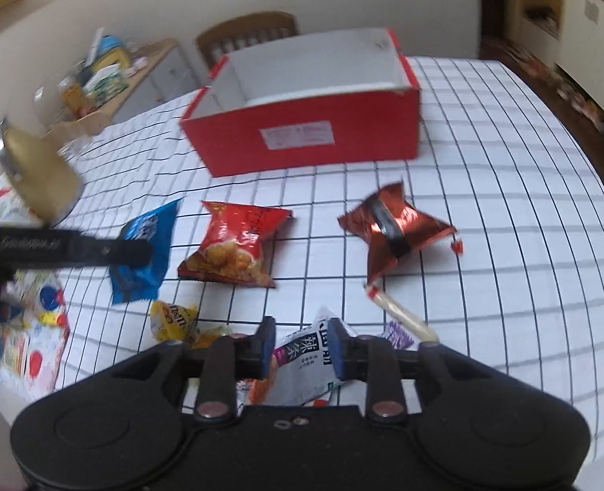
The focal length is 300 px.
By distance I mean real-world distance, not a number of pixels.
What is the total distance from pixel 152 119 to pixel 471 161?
2.115 ft

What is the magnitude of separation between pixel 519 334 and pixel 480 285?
0.207ft

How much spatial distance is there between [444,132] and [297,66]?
0.263 m

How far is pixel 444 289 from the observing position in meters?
0.251

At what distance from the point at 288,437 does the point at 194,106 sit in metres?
0.393

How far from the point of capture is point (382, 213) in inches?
9.67

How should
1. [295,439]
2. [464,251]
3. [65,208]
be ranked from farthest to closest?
[65,208]
[464,251]
[295,439]

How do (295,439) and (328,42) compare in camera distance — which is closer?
(295,439)

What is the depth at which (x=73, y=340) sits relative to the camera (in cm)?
32.0

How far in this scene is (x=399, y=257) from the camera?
239 mm

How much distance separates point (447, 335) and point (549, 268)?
0.466 ft

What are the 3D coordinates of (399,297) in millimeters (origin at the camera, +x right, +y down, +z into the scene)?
(89, 47, 259)

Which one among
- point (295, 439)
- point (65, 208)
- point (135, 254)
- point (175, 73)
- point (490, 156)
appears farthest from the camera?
point (175, 73)

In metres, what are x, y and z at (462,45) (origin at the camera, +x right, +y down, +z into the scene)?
(0.697, -0.880, 0.930)

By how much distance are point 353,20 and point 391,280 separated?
3.731 ft

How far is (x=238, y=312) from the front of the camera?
0.946ft

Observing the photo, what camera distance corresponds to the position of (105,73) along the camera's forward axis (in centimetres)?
70.8

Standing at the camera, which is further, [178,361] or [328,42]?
[328,42]

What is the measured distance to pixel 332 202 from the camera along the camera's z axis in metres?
0.333

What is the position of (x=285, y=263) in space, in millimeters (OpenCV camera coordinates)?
(-17, 18, 306)

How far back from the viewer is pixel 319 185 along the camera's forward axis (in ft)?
1.152

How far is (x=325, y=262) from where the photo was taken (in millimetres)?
295

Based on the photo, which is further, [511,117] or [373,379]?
[511,117]
